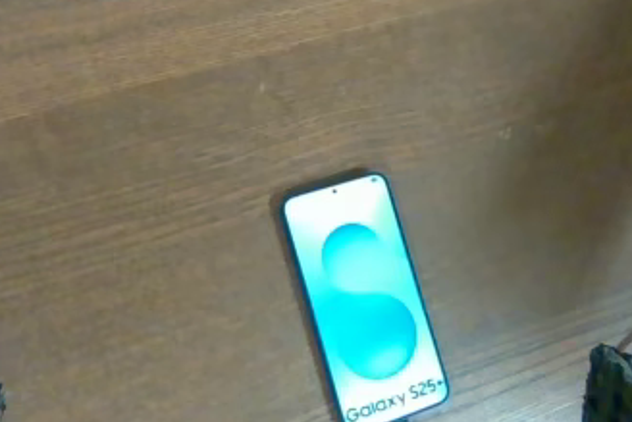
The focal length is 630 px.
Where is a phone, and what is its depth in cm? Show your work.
Pixel: (340, 218)
Edges: (330, 186), (399, 417)
Size in pixels = √((399 − 330)² + (417 − 186)²) = 241 px
Real size ≈ 15.6 cm
Depth = focal length × real size / size in pixels = 630 × 15.6 / 241 = 40.8 cm
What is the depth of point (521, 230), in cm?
45.4
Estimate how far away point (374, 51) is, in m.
0.452
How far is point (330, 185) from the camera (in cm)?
42.5
